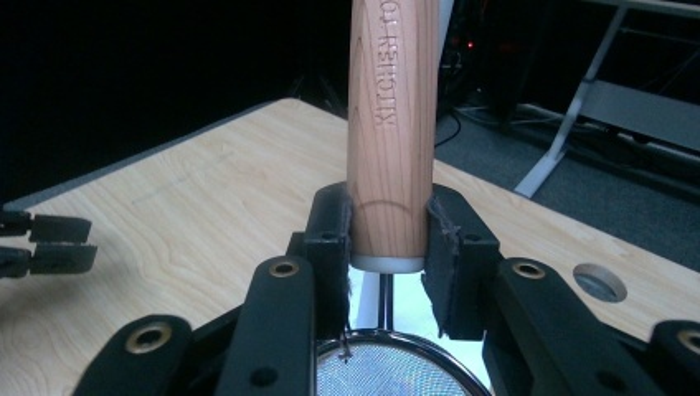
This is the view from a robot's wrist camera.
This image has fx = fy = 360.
What's the distance to the point at (142, 32) from the camera position (mm)?
1151 mm

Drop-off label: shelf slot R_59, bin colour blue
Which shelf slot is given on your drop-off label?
Slot R_59

how much deeper in the frame is the point at (45, 358) than the handle at (393, 124)
(Unit: mm)
198 mm

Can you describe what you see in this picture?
My black gripper is holding a wooden handle with engraved lettering, attached to a round metal mesh strainer, above a light wood table, with another black gripper at the left edge.

